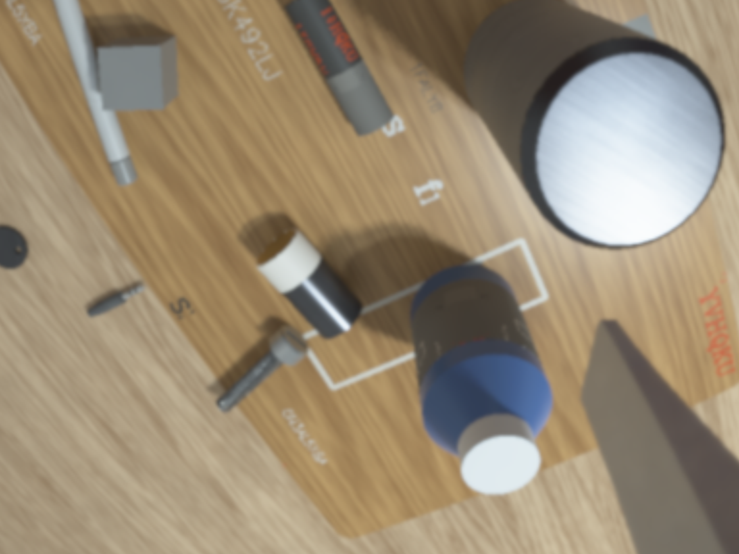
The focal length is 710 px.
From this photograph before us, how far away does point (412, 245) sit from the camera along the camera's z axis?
1.114 ft

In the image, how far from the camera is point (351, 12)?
287 millimetres

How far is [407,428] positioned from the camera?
0.392m

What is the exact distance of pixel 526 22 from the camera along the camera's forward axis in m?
0.238

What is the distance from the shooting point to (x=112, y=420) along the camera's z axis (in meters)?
0.389

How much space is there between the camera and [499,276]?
0.345 m

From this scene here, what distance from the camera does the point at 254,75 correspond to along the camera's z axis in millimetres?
300

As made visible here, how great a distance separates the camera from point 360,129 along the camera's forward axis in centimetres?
29.6
